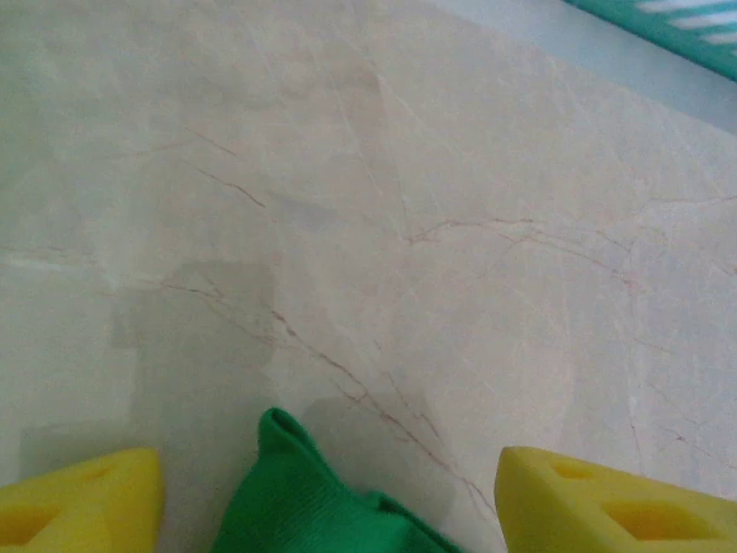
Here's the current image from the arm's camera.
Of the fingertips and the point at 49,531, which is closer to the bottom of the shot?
The point at 49,531 is closer to the bottom edge than the fingertips.

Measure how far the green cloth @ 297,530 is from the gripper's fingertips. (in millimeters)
Around 14 millimeters to the green cloth @ 297,530.

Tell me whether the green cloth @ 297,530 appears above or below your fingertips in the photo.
The green cloth @ 297,530 appears below the fingertips in the photo.

